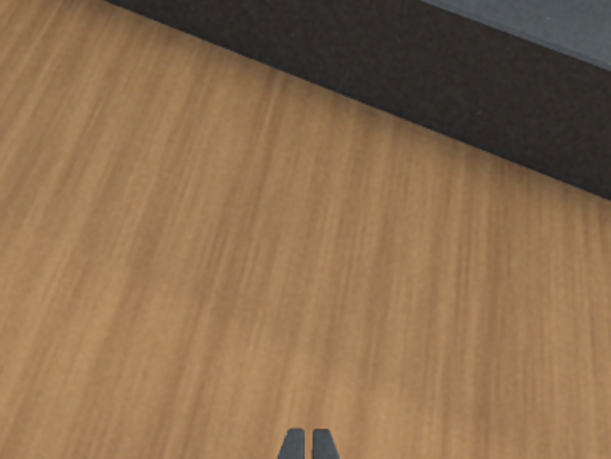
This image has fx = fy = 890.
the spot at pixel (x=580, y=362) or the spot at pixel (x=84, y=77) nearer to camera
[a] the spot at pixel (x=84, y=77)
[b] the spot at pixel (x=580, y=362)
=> b
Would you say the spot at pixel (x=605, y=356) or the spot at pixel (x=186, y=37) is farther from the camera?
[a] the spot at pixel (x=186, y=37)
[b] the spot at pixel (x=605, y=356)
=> a
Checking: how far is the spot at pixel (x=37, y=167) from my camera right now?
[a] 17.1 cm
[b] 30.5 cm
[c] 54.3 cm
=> a
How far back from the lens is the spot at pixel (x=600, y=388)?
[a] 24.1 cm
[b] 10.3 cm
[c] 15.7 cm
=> c
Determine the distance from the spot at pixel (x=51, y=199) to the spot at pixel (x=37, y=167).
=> 0.9 cm.
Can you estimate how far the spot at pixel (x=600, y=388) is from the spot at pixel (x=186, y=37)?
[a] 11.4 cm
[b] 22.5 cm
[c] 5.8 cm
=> a
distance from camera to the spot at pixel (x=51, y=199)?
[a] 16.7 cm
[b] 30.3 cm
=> a
